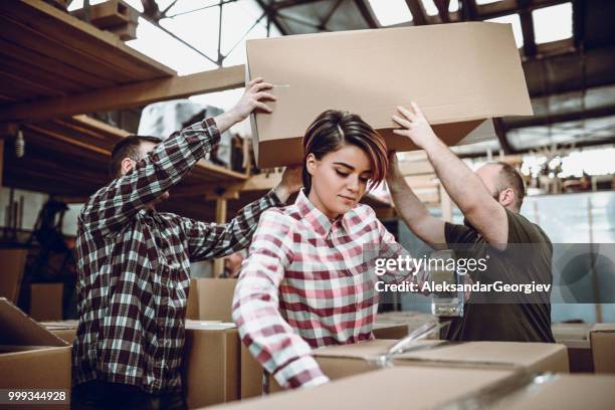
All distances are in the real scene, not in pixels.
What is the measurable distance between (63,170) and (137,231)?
462cm

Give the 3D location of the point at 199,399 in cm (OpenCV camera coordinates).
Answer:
(-41, 74, 200)

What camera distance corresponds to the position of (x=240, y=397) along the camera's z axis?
1.97 metres

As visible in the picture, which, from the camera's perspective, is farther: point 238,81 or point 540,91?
point 540,91

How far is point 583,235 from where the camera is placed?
831cm

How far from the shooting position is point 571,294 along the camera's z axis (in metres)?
7.89

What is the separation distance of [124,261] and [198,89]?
1261 mm

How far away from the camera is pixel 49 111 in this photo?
11.1 ft

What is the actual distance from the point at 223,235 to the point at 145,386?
730 mm

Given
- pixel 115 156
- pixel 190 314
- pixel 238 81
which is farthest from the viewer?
pixel 190 314

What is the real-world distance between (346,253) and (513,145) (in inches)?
471

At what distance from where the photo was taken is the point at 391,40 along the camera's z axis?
1691 millimetres

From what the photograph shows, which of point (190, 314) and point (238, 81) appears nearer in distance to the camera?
point (238, 81)

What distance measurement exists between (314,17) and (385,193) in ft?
12.2

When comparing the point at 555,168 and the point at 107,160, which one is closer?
the point at 107,160

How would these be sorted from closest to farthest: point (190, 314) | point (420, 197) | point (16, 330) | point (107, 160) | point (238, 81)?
point (16, 330), point (238, 81), point (190, 314), point (107, 160), point (420, 197)

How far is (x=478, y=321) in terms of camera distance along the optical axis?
1922mm

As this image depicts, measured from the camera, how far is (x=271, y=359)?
3.41 ft

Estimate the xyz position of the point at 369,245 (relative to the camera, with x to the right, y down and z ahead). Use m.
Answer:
(0.18, 0.12, 1.51)

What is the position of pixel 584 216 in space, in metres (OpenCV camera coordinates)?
(4.42, 0.18, 8.38)

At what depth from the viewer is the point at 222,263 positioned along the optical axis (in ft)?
21.3

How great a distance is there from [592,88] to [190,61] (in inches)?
271

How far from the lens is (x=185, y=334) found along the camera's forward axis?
6.77 feet
